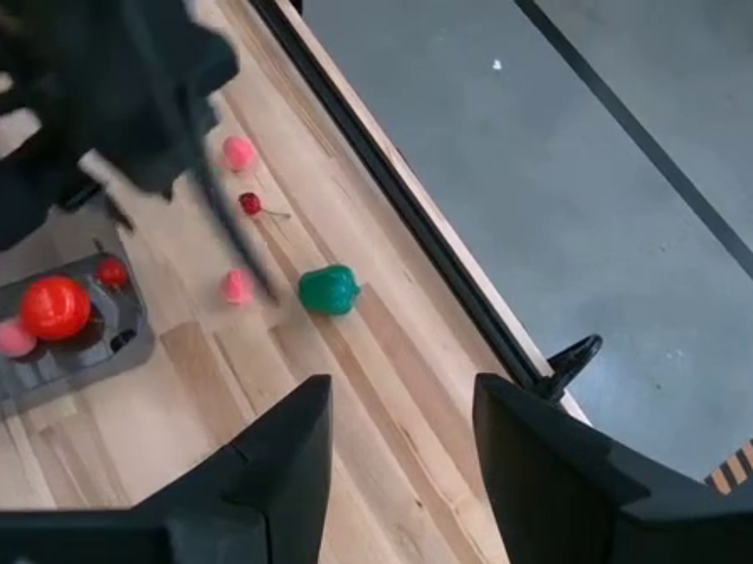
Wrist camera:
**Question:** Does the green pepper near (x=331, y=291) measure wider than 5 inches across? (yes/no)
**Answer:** no

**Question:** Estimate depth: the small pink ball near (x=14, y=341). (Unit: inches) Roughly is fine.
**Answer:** about 18 inches

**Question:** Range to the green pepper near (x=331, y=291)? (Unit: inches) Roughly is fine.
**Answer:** about 20 inches

